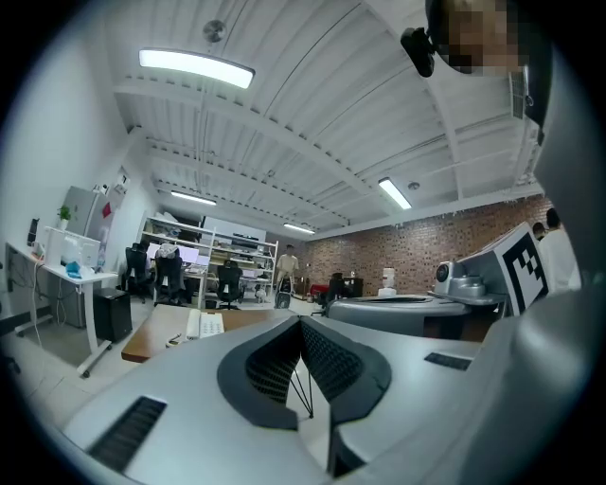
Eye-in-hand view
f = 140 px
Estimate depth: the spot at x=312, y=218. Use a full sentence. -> The spot at x=312, y=218 sits 453 cm from the camera.
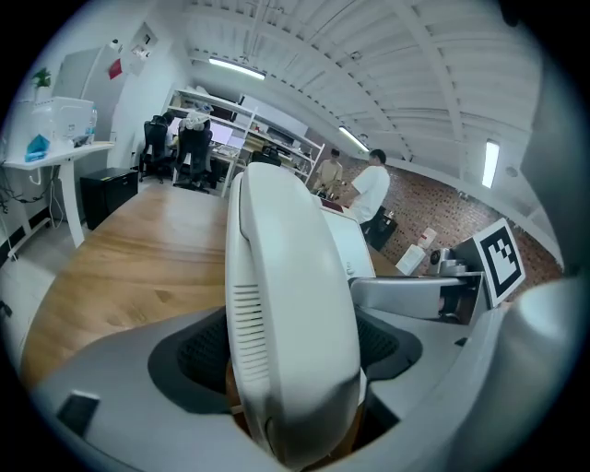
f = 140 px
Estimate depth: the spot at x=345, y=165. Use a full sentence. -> The spot at x=345, y=165 sits 463 cm from the camera.
